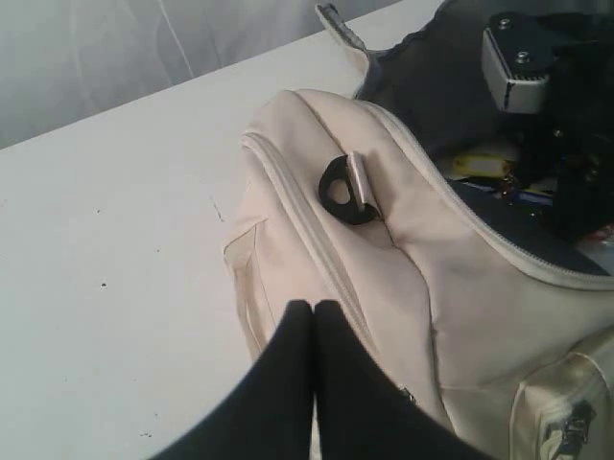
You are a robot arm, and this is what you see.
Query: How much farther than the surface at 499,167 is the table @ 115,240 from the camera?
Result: Around 4.6 inches
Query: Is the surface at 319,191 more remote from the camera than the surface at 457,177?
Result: No
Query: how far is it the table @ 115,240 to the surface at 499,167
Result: Around 14.9 inches
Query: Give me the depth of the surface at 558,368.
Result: Around 8.2 inches
